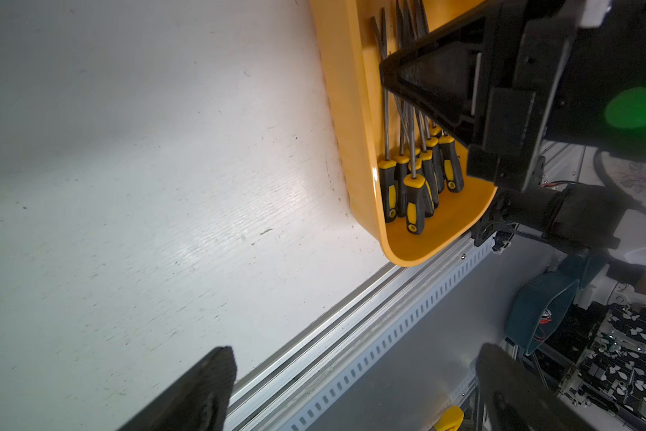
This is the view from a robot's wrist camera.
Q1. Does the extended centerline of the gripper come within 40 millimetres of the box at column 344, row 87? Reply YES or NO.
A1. NO

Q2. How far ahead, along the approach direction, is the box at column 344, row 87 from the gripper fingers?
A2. 119 millimetres

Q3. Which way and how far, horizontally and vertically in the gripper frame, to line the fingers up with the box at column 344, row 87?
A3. 9 millimetres left; 81 millimetres up

